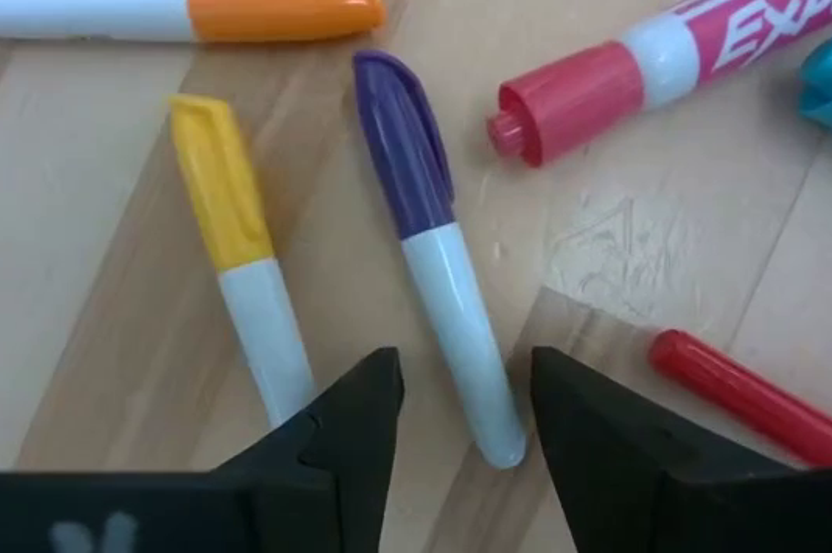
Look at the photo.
**Question:** In the wrist camera image, what side-to-side and up-down translation aligns the tool tip with the purple cap at (394, 111), in cm?
**Answer:** left: 1.4 cm; up: 5.2 cm

**Question:** so is the yellow marker at (215, 163) left of the tool tip or what
**Answer:** yes

**Question:** I need the approach-axis distance from the fingertips to the orange marker at (170, 17). Measure in cm.
**Answer:** 1.1 cm

**Question:** Would lining up on the orange marker at (170, 17) mean heading right?
**Answer:** no

**Question:** up or down in the cam view to aim at the yellow marker at (215, 163)
**Answer:** up

**Question:** At what distance from the camera does the purple cap at (394, 111) appear, in cm?
**Answer:** 9.2 cm

